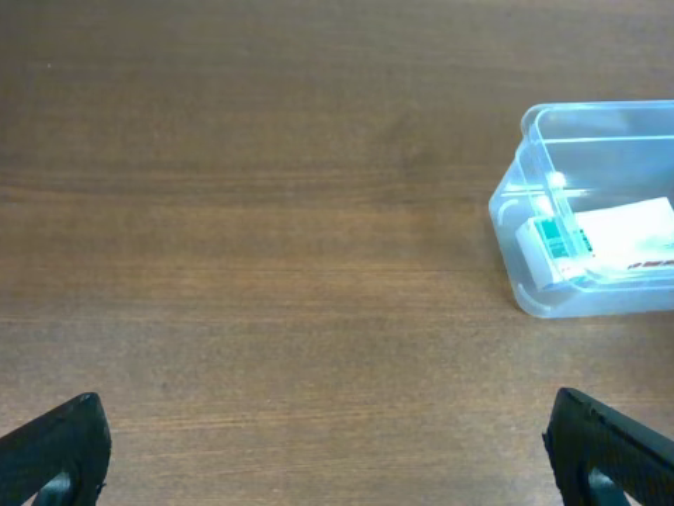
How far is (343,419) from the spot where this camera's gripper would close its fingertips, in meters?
0.221

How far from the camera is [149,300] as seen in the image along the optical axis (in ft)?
1.067

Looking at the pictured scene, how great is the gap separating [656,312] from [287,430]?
303mm

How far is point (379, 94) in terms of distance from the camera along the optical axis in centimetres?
44.4

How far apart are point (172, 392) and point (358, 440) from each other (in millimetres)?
127

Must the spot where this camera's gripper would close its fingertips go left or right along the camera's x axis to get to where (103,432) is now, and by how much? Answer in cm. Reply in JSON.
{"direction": "left", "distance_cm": 4.7}

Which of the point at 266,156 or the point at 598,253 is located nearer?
the point at 598,253

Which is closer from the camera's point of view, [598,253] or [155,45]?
[598,253]

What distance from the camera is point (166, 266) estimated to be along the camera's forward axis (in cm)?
33.8

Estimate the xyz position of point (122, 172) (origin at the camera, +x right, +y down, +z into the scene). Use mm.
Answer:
(-176, -66, 372)

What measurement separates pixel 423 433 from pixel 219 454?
13.3cm

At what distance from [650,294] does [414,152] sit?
0.214 meters

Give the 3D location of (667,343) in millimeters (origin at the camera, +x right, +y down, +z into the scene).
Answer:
(256, 70, 351)

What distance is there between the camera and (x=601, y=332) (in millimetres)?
350

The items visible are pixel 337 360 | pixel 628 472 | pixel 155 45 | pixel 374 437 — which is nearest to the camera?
pixel 628 472

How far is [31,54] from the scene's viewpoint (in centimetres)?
42.3

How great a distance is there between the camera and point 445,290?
1.159ft

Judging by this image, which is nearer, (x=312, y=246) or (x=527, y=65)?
(x=312, y=246)

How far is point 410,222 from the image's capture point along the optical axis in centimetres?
37.8

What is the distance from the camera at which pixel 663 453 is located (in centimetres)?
6.7

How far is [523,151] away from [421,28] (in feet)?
0.828

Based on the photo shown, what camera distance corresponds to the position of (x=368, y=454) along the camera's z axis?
11.56 inches

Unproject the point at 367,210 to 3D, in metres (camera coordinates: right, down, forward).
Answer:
(0.025, -0.035, 0.380)

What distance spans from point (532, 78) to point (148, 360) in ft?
1.489

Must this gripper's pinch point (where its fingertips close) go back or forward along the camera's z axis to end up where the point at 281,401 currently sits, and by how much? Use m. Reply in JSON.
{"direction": "forward", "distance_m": 0.208}

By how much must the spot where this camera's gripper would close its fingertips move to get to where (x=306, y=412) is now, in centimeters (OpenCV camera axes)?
(-1.8, 7.2, 20.6)

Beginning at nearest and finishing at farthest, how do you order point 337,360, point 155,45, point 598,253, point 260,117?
point 337,360 < point 598,253 < point 260,117 < point 155,45
